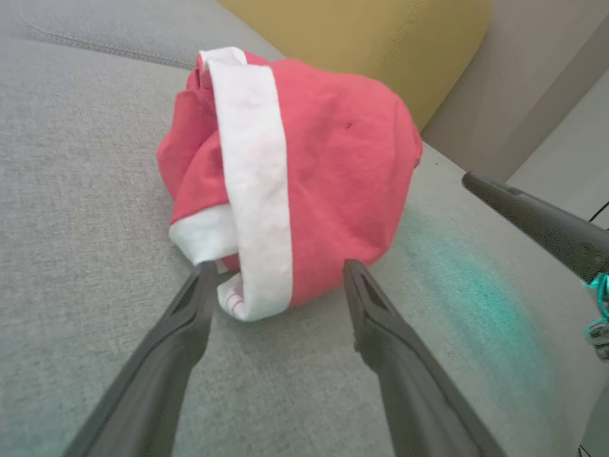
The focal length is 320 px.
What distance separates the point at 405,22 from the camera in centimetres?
64.6

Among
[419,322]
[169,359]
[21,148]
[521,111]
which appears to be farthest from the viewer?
[521,111]

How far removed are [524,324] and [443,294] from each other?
9.0cm

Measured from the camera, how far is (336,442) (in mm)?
119

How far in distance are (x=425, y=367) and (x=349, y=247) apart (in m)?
0.077

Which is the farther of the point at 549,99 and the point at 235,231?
the point at 549,99

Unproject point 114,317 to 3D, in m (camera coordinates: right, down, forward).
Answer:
(-0.069, 0.032, 0.108)

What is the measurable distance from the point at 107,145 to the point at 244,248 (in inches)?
4.72

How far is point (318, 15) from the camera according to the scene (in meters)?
0.762

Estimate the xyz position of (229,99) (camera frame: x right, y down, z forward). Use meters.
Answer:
(-0.031, -0.053, 0.132)

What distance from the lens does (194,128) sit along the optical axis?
0.144 meters

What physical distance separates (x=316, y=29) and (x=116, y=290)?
0.822m

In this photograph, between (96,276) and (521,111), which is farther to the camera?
(521,111)

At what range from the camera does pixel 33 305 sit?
97 mm

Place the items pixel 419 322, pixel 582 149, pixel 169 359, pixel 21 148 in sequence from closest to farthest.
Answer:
pixel 169 359 < pixel 21 148 < pixel 419 322 < pixel 582 149

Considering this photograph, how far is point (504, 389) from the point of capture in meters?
0.194

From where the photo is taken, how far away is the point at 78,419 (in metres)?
0.083

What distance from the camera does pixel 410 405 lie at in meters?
0.060

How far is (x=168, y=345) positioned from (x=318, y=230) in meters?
0.076

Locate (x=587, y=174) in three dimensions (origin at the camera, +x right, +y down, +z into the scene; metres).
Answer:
(0.739, -0.142, 0.866)

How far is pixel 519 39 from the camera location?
74.8cm

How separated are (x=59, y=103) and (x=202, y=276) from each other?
0.177 m

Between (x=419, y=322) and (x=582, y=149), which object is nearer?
(x=419, y=322)
